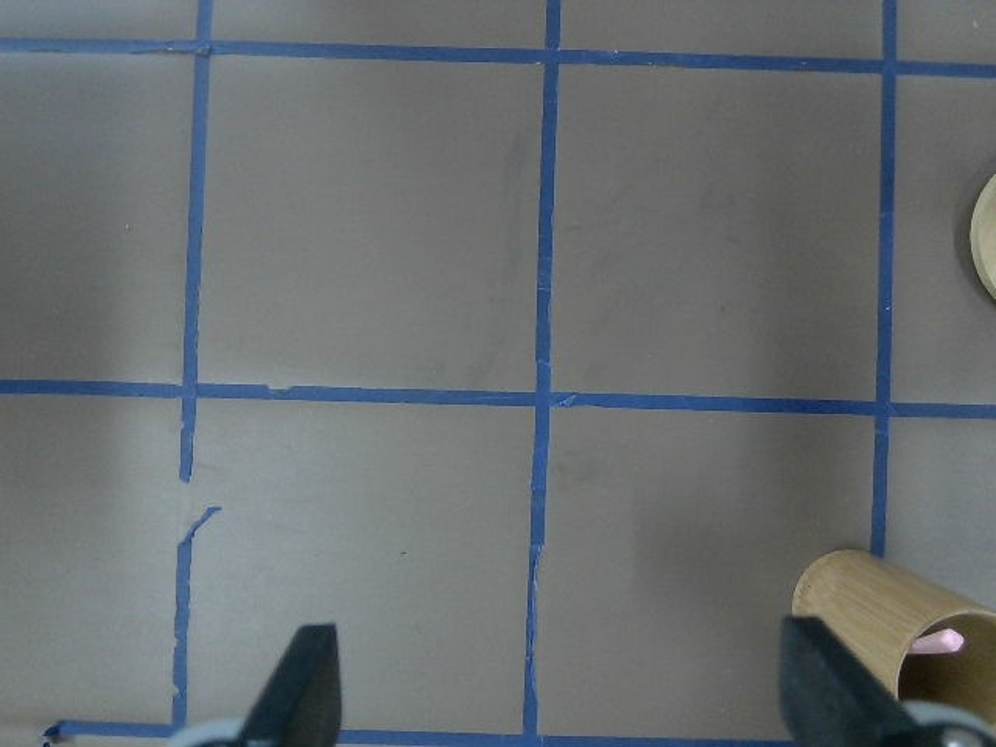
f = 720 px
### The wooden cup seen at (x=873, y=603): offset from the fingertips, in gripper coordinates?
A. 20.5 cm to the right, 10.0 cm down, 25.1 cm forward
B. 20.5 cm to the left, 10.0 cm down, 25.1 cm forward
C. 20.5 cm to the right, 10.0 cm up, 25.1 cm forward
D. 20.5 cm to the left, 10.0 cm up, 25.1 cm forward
A

